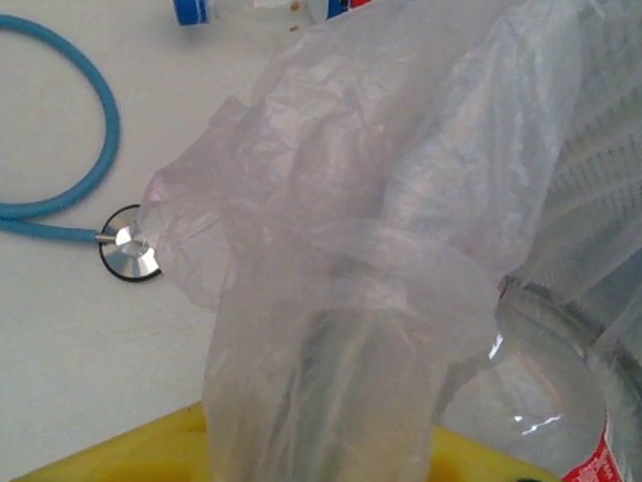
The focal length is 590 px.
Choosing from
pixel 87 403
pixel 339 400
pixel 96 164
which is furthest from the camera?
pixel 96 164

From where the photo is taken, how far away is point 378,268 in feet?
0.238

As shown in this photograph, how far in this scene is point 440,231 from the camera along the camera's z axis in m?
0.079

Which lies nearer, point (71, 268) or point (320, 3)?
point (71, 268)

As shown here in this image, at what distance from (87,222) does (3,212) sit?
48 mm

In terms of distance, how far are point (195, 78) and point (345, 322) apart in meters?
0.345

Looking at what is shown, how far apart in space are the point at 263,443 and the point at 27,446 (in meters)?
0.297

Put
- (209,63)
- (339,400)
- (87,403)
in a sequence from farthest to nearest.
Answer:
(209,63), (87,403), (339,400)

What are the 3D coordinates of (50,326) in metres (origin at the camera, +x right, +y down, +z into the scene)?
(-0.153, 0.049, 0.325)

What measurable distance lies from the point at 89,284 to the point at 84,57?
151 mm

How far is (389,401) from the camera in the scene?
6.5cm

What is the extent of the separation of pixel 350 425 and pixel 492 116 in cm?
4.8

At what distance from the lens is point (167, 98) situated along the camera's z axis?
0.374 m

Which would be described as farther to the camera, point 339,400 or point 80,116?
point 80,116

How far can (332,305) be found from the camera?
0.228ft

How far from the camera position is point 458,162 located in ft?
0.269

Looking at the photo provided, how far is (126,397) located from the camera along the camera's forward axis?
1.056ft

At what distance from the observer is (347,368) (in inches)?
2.58

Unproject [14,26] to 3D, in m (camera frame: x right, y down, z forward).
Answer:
(-0.203, -0.142, 0.366)

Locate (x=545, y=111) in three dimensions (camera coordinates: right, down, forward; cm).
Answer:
(3.2, -1.9, 8.8)

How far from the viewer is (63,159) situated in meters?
0.352

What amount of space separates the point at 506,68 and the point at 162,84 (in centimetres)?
32.8

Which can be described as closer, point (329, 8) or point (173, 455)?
point (173, 455)
